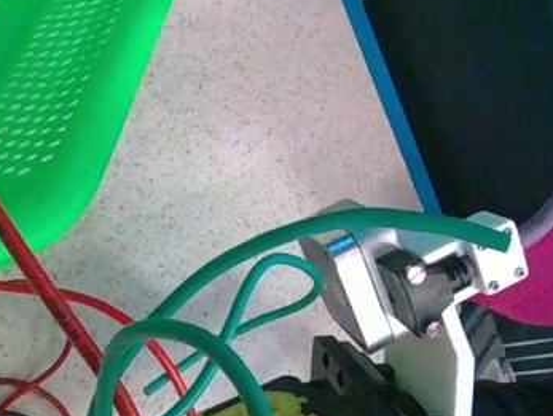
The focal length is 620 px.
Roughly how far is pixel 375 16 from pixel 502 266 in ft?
1.825

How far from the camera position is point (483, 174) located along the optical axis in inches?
26.85

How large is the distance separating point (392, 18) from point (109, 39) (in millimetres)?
479

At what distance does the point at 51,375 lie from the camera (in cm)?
30.0

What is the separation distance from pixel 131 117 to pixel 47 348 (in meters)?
0.154

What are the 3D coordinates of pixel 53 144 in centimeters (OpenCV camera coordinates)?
(-9.0, -2.6, 24.8)

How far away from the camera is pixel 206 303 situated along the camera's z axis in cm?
39.6

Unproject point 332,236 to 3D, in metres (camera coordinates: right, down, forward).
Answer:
(0.017, 0.009, 0.193)

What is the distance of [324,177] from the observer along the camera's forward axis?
538mm

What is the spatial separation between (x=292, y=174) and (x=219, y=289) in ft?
0.440

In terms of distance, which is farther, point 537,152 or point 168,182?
point 537,152

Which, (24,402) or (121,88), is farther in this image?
(24,402)

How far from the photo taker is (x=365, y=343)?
198mm

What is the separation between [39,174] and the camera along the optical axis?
0.235 m

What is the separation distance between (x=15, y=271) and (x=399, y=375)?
7.71 inches

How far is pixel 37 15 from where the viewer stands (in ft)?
1.113

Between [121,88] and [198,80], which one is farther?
[198,80]

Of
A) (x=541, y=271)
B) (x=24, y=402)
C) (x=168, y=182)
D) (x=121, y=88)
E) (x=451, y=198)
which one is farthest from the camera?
(x=451, y=198)

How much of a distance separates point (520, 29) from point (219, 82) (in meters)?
0.334

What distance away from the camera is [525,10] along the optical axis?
613 mm

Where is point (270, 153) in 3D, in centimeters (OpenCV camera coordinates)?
(-0.5, -4.2, 48.7)

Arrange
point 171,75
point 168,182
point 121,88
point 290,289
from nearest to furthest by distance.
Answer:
point 121,88
point 168,182
point 171,75
point 290,289

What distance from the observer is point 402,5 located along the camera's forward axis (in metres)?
0.677
